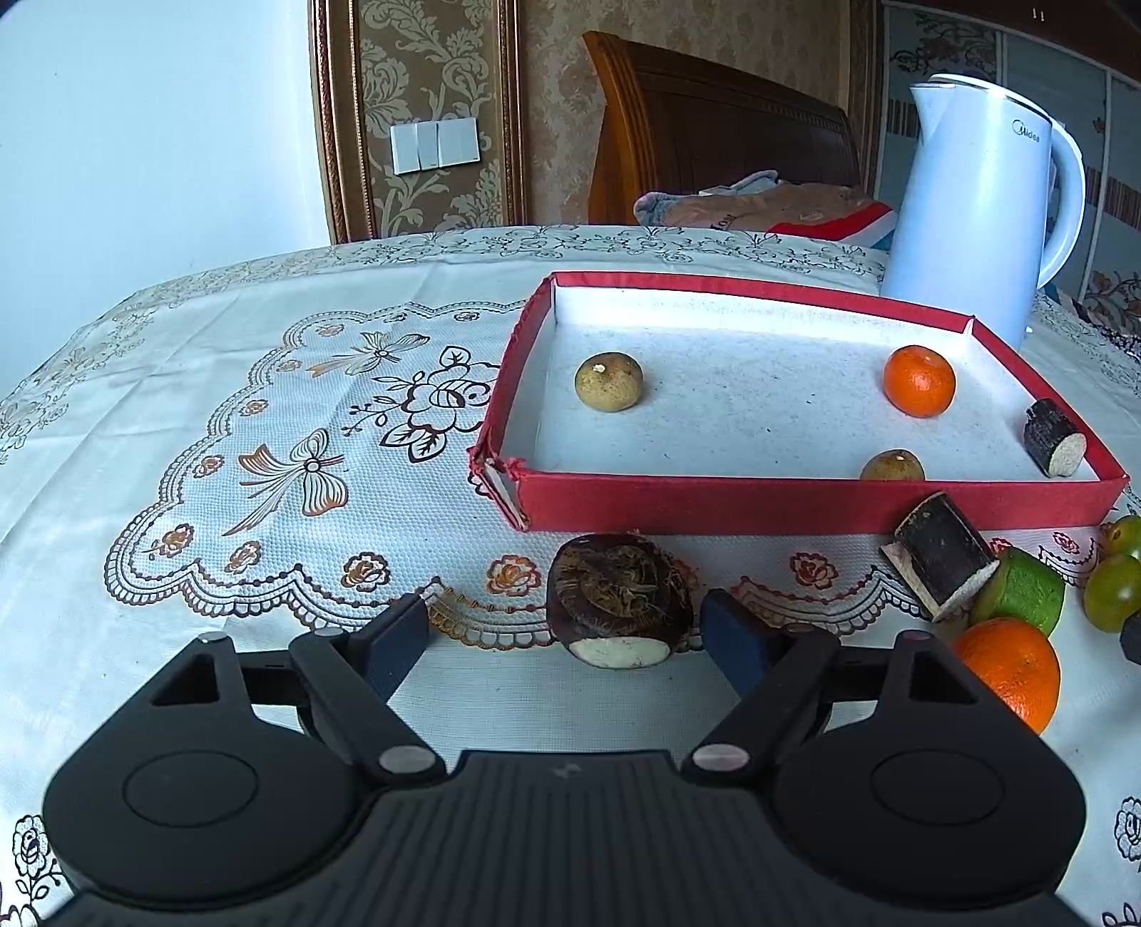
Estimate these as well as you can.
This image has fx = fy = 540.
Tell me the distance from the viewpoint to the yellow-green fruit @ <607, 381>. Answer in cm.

The yellow-green fruit @ <607, 381> sits about 23.4 cm away.

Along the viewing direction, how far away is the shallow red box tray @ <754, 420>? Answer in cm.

The depth is 24.6 cm.

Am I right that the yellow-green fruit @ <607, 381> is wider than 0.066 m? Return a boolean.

False

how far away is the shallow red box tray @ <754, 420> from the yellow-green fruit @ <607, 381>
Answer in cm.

Best guess: 7.5 cm.

